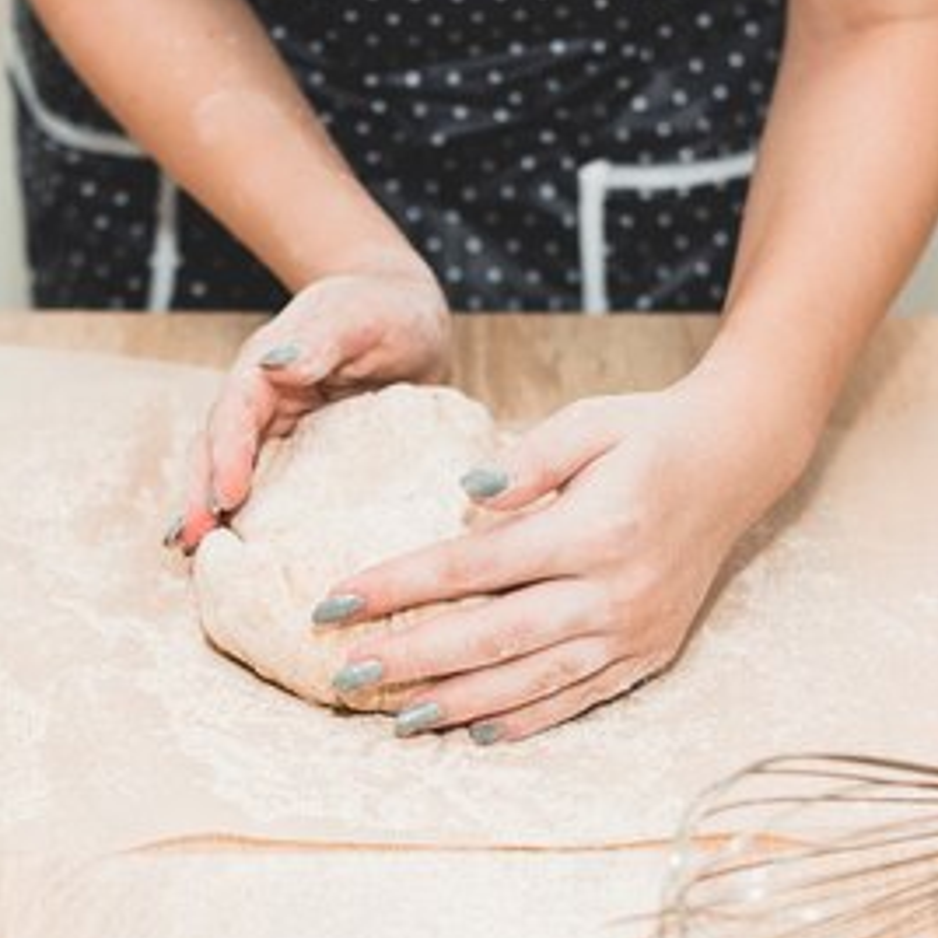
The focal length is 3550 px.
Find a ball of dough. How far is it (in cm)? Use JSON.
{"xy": [337, 526], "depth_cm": 115.8}
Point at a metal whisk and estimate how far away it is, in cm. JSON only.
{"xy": [873, 880], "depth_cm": 104.1}
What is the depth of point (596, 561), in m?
1.118
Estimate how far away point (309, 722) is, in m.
1.133
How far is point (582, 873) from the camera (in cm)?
104.8
